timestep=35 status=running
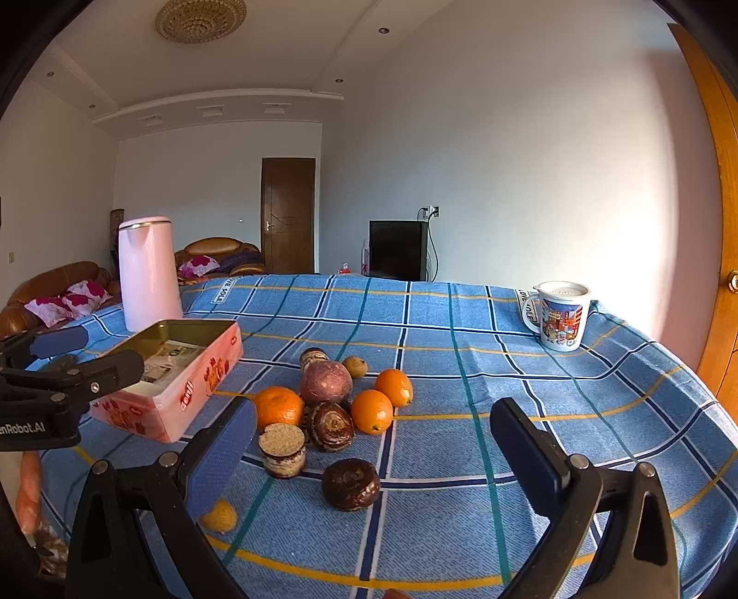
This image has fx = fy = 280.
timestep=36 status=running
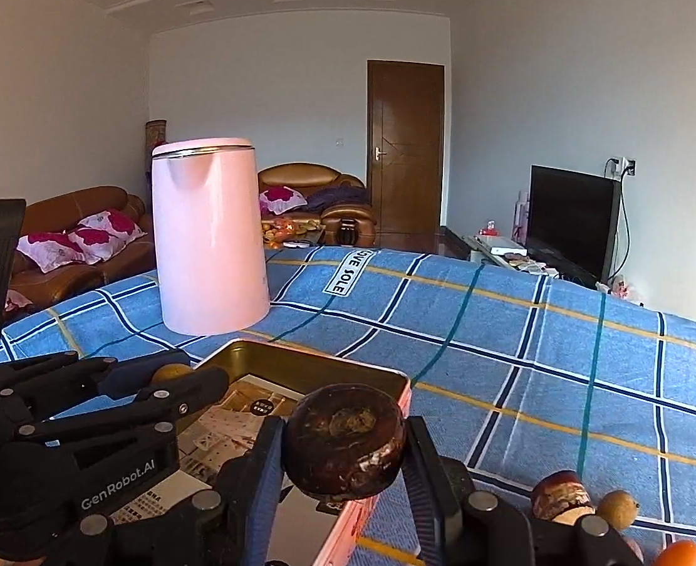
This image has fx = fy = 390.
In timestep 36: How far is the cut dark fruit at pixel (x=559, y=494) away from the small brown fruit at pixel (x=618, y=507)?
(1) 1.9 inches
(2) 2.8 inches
(1)
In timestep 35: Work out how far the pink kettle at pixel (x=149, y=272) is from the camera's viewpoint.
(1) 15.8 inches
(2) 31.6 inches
(1)
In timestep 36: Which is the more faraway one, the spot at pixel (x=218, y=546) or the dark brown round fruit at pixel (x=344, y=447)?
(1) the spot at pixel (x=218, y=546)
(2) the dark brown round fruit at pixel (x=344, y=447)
(2)
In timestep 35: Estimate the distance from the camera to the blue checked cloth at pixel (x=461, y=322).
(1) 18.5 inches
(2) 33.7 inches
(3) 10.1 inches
(1)
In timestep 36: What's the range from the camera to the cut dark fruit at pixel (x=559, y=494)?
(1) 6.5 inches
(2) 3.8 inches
(1)
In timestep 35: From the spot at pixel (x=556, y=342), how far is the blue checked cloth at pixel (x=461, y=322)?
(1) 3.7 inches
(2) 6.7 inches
(2)
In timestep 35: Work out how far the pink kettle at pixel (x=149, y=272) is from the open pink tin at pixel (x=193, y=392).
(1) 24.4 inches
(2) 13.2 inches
(2)
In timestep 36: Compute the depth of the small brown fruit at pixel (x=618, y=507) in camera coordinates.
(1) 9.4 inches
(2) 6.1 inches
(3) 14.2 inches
(2)
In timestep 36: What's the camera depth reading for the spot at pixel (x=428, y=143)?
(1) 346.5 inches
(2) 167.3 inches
(2)
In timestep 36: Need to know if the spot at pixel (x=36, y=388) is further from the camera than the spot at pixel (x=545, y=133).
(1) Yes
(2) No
(2)
